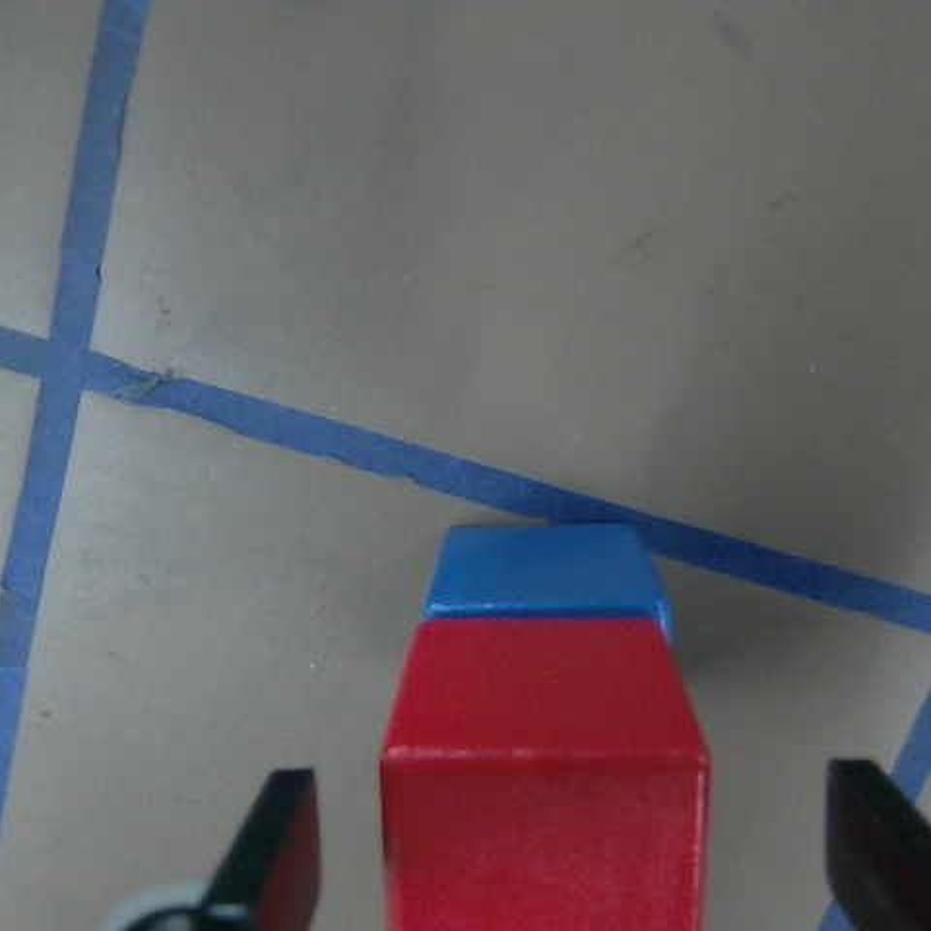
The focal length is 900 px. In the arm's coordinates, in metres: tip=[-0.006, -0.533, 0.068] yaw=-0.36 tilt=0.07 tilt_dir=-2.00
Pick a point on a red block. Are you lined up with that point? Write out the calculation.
Red block: pixel (545, 778)
Going straight down, the gripper lands at: (567, 792)
Gap right in the image ≈ -0.005 m
Gap up in the image ≈ 0.015 m
Image right, in the arm's axes = (cos(yaw), sin(yaw)) = (cos(-0.36), sin(-0.36)) = (0.936, -0.352)
Image up, in the arm's axes = (-sin(yaw), cos(yaw)) = (0.352, 0.936)
Move = gap right × image right + gap up × image up = -0.005 × (0.936, -0.352) + 0.015 × (0.352, 0.936) = (0.001, 0.016) m
Goal = tip + move = (-0.006, -0.533) + (0.001, 0.016) = (-0.005, -0.517) m
Distance to move = √(0.001² + 0.016²) = 0.016 m
Lined up (within 0.02 m)? 0.016 < 0.02, so yes
